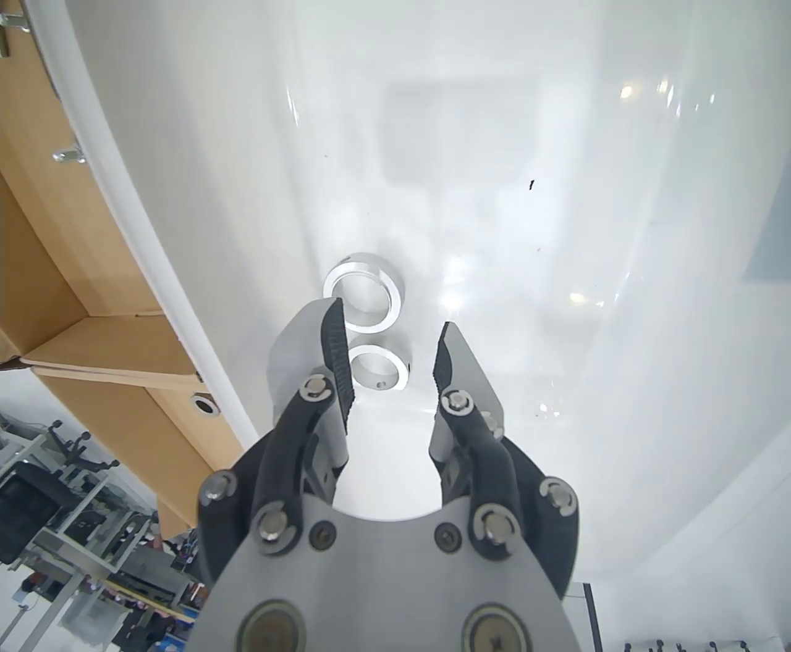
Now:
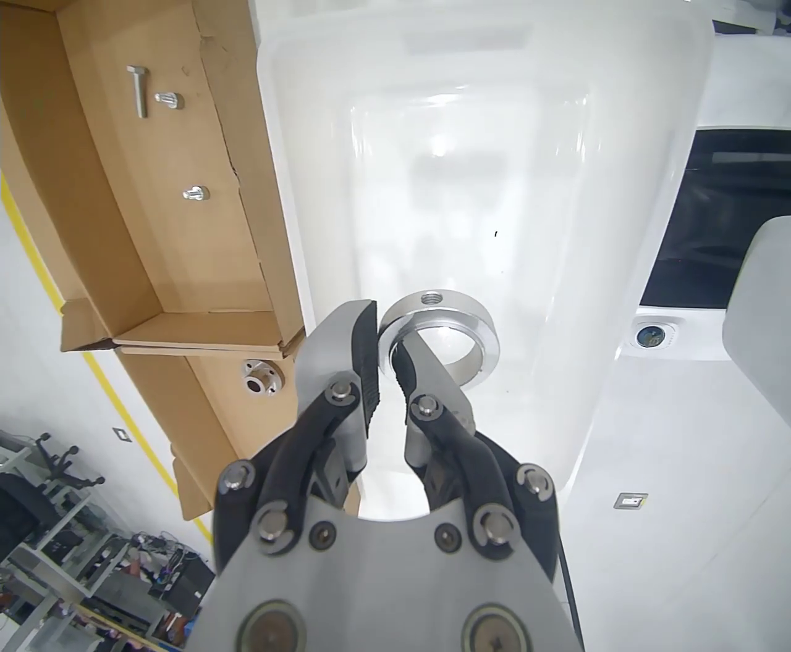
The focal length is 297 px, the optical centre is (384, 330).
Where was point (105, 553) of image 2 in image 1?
[129, 528]
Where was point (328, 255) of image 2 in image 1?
[271, 231]
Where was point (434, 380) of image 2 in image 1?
moved
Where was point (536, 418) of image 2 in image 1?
[574, 445]
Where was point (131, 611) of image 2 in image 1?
[156, 583]
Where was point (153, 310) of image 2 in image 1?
[74, 315]
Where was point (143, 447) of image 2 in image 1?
hidden
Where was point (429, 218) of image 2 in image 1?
[418, 162]
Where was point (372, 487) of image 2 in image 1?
[367, 506]
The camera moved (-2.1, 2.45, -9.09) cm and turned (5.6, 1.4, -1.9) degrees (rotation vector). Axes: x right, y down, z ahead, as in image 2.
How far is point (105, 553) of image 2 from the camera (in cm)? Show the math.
Match in image 1: (129, 528)
Lens distortion: too large to triangulate
Depth by eye ≈ 287.1 cm
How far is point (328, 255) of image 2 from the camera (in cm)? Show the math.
Match in image 1: (271, 231)
Lens distortion: small
Corrected for the turn = (271, 231) rotated by (-5.6, -1.4, 1.9) degrees = (269, 258)
Parallax in x = 269 − 328 = -59 px
Pixels from centre = 269 − 384 = -115 px
Depth = (focal length × move right − pixels from centre × move ahead) / parallax = (297 × (-2.1) − (-115) × (-9.09)) / (-59) = (-623.7 − 1045.35) / (-59) = -1669.05 / (-59) = 28.3 cm
